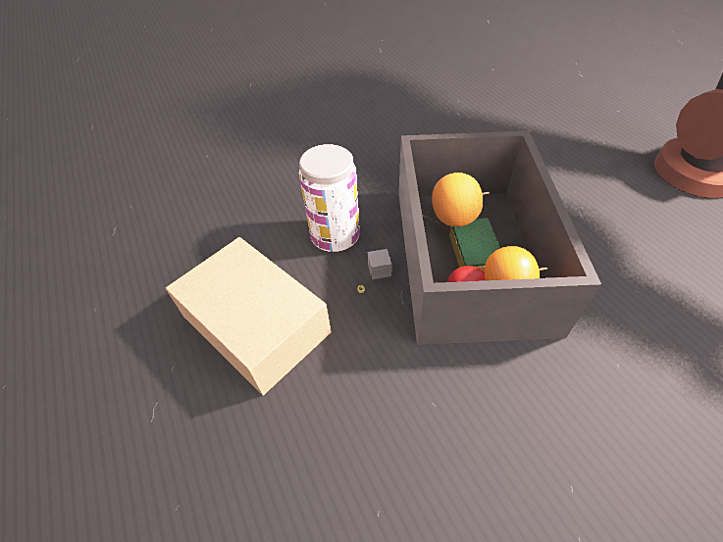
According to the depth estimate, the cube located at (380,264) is 62.3 cm from the camera.
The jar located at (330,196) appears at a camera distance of 58.5 cm.
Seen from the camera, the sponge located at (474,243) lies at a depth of 63.6 cm.
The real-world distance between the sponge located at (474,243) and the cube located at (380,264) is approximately 14.4 cm.
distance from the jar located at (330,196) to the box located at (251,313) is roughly 18.6 cm
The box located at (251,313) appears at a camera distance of 53.1 cm.
